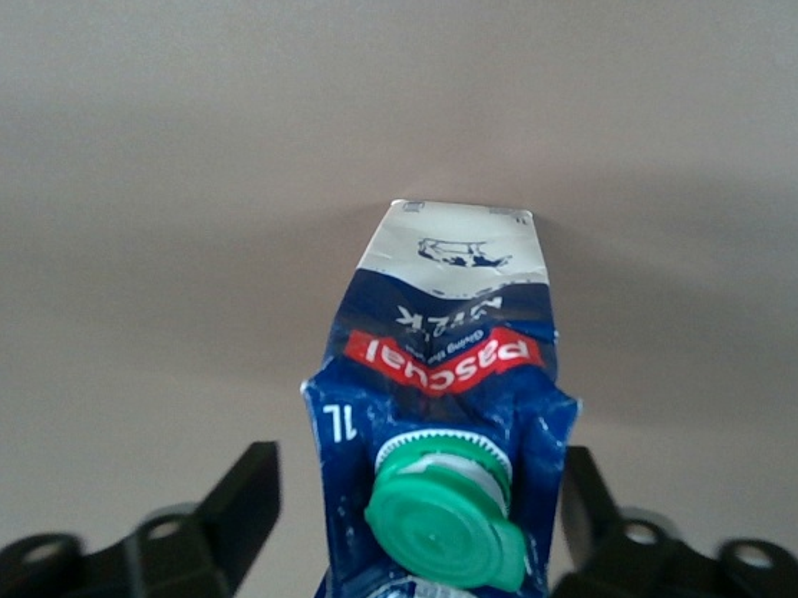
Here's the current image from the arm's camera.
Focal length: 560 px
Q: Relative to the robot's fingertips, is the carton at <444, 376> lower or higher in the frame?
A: higher
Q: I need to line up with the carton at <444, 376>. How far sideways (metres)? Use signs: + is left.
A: -0.006
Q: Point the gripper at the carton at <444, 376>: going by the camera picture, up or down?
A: up
